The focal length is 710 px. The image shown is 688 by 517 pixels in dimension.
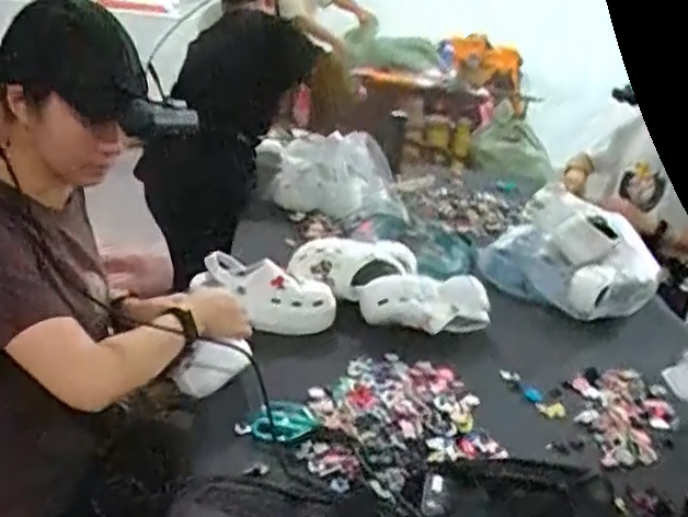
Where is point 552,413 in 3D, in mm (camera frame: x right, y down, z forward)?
(323, 240, 1106)

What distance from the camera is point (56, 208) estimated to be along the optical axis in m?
1.027

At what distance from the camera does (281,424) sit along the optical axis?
99.8cm

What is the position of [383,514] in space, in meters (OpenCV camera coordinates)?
(0.047, 0.302, 0.842)

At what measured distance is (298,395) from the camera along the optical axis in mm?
1085

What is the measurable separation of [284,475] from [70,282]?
388 millimetres

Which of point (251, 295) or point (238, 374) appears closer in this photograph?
point (238, 374)

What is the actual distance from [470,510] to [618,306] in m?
0.709

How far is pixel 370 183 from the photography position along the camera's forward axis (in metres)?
1.851

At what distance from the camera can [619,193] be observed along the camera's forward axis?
2000 millimetres

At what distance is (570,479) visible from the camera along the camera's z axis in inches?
33.66

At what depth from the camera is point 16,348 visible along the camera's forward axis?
81.8 centimetres

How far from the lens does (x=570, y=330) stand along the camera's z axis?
1448 mm

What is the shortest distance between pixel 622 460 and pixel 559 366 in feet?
1.437

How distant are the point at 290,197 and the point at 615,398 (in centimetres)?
95.3

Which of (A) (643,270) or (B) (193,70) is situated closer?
(A) (643,270)

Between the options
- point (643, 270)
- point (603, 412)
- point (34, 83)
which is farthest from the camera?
point (643, 270)

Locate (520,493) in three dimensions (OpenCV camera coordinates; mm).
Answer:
(210, 279, 847)

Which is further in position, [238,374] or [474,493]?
[238,374]

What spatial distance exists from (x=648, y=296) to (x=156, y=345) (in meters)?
0.990

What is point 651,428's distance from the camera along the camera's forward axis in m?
1.109

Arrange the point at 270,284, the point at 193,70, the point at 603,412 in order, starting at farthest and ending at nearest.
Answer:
the point at 193,70 > the point at 270,284 > the point at 603,412

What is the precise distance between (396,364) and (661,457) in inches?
16.63
